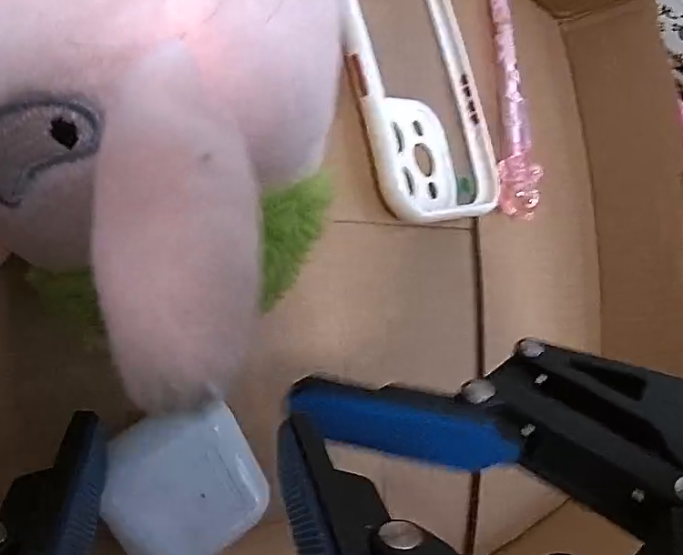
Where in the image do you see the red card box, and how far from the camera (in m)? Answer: The camera can't see the red card box from here.
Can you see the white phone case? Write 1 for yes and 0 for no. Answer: 1
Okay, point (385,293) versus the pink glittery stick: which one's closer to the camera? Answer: point (385,293)
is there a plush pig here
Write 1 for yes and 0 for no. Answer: 1
